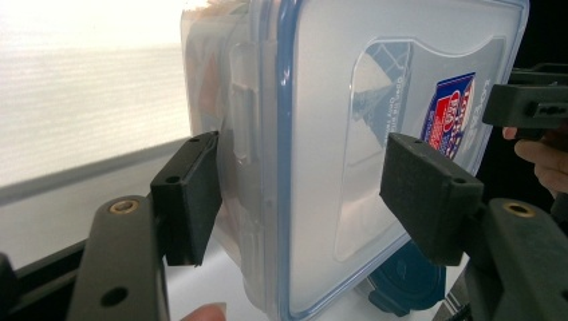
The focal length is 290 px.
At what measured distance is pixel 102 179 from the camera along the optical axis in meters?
0.31

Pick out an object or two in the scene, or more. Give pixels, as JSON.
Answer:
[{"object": "side latch", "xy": [241, 106]}]

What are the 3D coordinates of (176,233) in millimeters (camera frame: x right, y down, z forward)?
(-28, 19, 76)

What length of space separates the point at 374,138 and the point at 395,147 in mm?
27

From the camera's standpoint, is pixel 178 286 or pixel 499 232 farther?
pixel 178 286

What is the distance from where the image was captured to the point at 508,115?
6.32 inches

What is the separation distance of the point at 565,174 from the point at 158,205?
28.6 centimetres

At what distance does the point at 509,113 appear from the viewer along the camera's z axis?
15.9cm

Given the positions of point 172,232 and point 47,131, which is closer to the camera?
point 172,232

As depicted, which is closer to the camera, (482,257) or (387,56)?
(482,257)

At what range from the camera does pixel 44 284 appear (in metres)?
0.06

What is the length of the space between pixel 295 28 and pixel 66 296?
0.263 feet

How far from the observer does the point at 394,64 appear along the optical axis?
112 mm

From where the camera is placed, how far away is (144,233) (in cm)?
6.1

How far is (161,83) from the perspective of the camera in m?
0.37

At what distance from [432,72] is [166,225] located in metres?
0.14

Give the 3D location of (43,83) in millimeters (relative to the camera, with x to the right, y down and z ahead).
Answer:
(-248, -79, 298)

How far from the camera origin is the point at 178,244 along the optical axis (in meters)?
0.08
